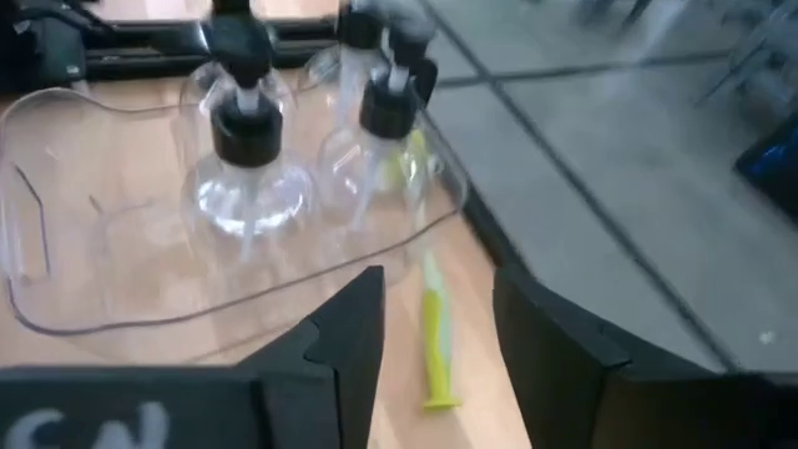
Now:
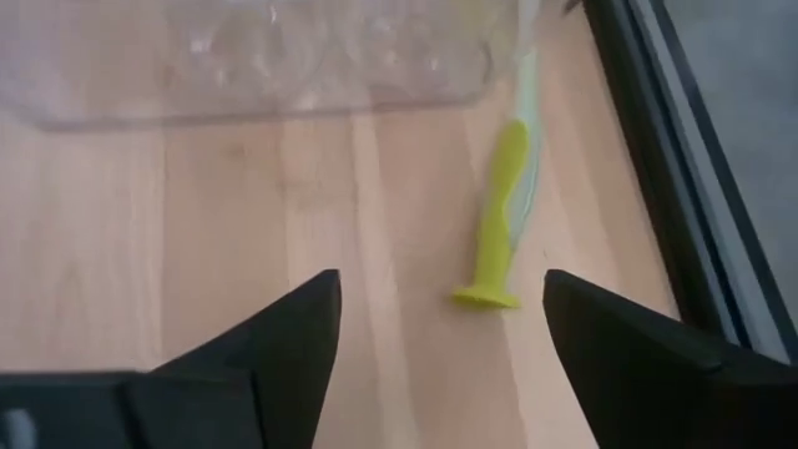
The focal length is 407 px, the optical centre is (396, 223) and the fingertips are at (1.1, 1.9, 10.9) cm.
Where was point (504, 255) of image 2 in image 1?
[444, 377]
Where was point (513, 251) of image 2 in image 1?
[449, 370]
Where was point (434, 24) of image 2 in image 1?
[366, 240]
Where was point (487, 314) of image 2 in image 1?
[446, 413]
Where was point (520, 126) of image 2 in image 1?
[433, 292]
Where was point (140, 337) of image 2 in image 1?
out of view
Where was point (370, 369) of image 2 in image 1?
out of view
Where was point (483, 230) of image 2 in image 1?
[428, 364]
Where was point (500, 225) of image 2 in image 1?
[437, 361]
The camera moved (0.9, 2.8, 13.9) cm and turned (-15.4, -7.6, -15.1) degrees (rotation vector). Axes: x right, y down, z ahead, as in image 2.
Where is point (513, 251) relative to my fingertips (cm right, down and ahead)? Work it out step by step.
In image 1: (449, 370)
Lens distortion: small
Corrected for the turn = (449, 370) rotated by (15.4, 7.6, 15.1) degrees = (475, 273)
Disparity in x = 475 - 513 = -38 px
Pixels from centre = 475 - 396 = 79 px
Depth = (focal length · move right - pixels from centre · move ahead) / disparity = (407 · 0.9 - 79 · 13.9) / (-38) = (366.3 - 1098.1) / (-38) = -731.8 / (-38) = 19.3 cm
Right of the camera = (x - centre x) · depth / focal length = (513 - 396) · 19.3 / 407 = 5.5 cm
Down from the camera = (y - centre y) · depth / focal length = (251 - 223) · 19.3 / 407 = 1.3 cm
Offset = (right, down, depth) - fingertips = (5.5, 1.3, 19.3) - (1.1, 1.9, 10.9) = (4.4, -0.6, 8.4) cm
Between the fingers? no
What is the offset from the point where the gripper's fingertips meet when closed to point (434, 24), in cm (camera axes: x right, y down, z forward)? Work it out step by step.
In image 1: (366, 240)
Lens distortion: small
Corrected for the turn = (366, 240) rotated by (15.4, 7.6, 15.1) degrees = (431, 129)
Disparity in y = 129 - 24 = 105 px
Pixels from centre = 129 - 223 = -94 px
Depth = (focal length · move down - pixels from centre · move ahead) / disparity = (407 · 2.8 - (-94) · 13.9) / 105 = (1139.6 - (-1306.6)) / 105 = 2446.2 / 105 = 23.3 cm
Right of the camera = (x - centre x) · depth / focal length = (434 - 396) · 23.3 / 407 = 2.2 cm
Down from the camera = (y - centre y) · depth / focal length = (24 - 223) · 23.3 / 407 = -11.4 cm
Offset = (right, down, depth) - fingertips = (2.2, -11.4, 23.3) - (1.1, 1.9, 10.9) = (1.1, -13.3, 12.4) cm
Between the fingers? no
